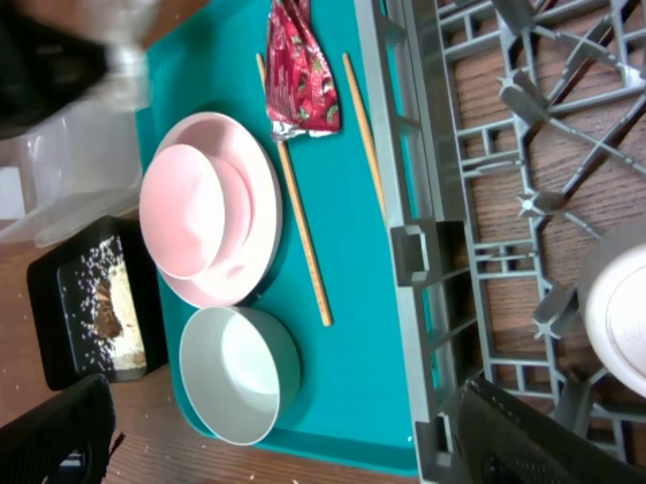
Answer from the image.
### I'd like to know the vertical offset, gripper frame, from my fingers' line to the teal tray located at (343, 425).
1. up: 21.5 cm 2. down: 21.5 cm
2.

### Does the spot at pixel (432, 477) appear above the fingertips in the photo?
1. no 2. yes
1.

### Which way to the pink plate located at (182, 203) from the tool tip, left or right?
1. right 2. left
2.

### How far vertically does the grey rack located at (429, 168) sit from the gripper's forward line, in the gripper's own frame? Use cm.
Up: 0.7 cm.

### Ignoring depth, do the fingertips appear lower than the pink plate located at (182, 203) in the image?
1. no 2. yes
2.

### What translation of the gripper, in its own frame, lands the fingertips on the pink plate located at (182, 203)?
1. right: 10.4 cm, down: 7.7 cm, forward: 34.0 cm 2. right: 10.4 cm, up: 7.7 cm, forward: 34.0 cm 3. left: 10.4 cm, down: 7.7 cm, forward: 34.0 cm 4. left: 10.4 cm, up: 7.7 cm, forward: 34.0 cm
3.

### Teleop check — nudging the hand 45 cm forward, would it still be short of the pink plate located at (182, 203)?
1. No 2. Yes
1.

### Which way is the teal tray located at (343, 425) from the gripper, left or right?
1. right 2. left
1.

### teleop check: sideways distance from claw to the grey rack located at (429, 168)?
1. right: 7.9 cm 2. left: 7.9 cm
1.

